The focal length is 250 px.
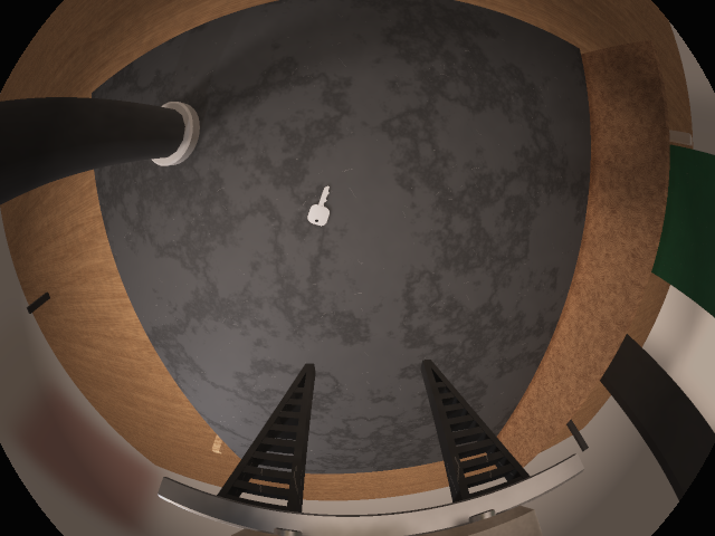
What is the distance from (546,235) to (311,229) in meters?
0.375

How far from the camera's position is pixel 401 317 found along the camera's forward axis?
0.372 metres

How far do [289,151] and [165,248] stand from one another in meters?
0.248

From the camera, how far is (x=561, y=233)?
12.83 inches

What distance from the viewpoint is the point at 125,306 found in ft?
3.687

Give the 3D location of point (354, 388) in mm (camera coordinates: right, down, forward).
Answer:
(-5, 230, 437)

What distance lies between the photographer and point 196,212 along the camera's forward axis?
0.948ft

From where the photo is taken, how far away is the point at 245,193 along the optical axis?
0.285 meters

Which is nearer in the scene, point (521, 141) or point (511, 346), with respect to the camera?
point (521, 141)

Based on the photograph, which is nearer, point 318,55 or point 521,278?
point 318,55

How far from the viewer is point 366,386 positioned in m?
0.437

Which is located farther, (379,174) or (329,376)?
(329,376)

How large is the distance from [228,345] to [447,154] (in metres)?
0.457

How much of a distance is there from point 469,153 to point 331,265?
0.239 meters

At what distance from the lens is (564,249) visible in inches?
13.32

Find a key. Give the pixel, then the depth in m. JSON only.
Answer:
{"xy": [320, 210], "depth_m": 0.298}

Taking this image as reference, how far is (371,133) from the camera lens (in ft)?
0.867

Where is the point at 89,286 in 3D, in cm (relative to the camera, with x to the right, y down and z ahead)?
(-197.2, 13.6, 104.9)
